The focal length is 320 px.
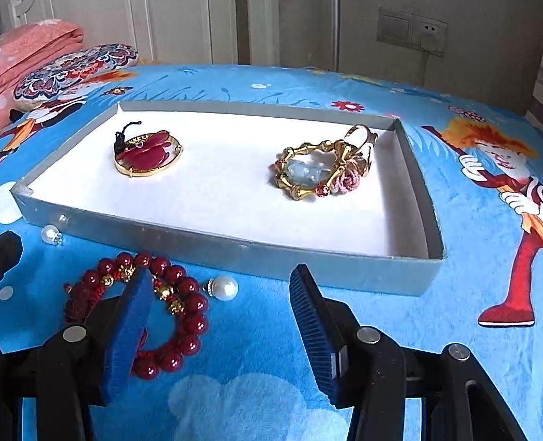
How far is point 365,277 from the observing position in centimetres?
16.6

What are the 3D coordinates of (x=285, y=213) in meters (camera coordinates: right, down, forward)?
(0.010, -0.005, 0.223)

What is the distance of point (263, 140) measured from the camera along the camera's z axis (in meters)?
0.29

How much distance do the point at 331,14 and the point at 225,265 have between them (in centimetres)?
68.7

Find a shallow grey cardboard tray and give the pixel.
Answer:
[234,250]

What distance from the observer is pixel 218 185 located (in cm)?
24.4

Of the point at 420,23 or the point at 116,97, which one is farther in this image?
the point at 420,23

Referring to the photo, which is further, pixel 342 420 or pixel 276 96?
pixel 276 96

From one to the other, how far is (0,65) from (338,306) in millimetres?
1211

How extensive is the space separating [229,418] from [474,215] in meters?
0.23

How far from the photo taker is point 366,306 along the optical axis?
0.17m

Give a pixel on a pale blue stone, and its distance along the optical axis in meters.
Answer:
[314, 170], 0.228 meters

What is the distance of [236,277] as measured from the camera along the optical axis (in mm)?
183

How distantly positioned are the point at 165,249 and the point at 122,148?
126 mm

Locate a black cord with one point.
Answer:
(119, 142)

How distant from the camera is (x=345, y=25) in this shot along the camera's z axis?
69.3cm

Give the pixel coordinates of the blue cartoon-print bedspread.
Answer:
(532, 379)

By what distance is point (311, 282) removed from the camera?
0.355ft

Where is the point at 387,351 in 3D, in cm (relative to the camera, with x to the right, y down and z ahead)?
(3.1, 3.4, 7.5)

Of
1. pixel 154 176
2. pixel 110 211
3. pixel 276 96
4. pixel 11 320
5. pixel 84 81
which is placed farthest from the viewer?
pixel 84 81

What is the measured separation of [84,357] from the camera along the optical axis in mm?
65
